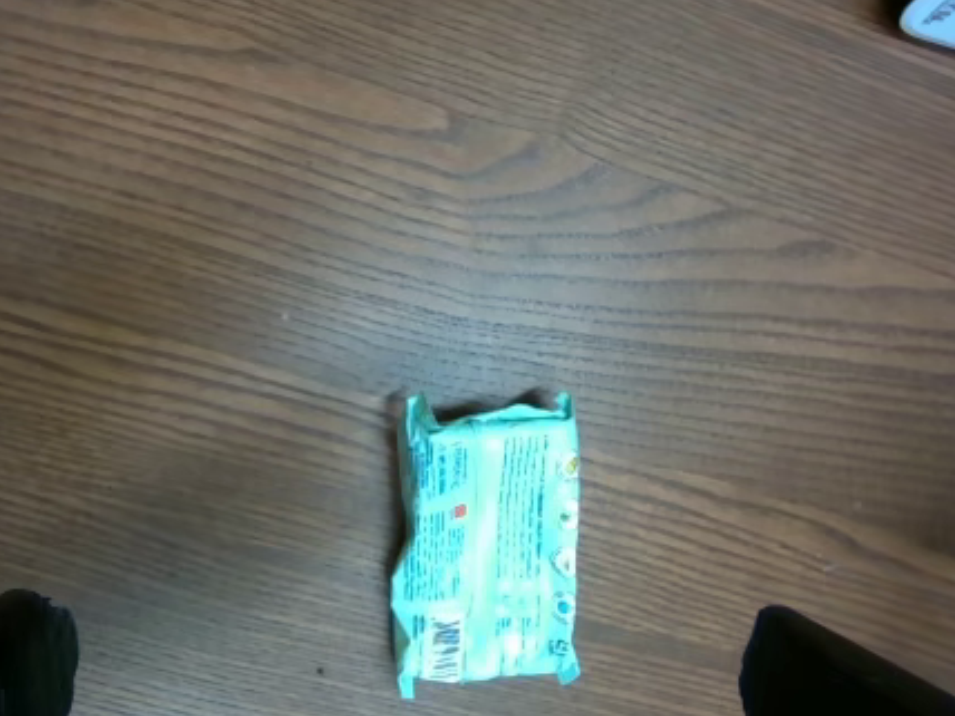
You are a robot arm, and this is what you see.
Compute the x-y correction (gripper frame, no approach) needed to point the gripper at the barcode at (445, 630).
The alignment correction needed for the barcode at (445, 630) in the tool frame is 18 mm to the right and 145 mm down.
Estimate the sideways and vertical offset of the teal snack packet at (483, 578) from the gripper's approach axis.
It's 33 mm to the right and 126 mm down in the gripper's frame.
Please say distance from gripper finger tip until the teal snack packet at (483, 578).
That's about 201 mm.
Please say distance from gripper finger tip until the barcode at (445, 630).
That's about 206 mm.
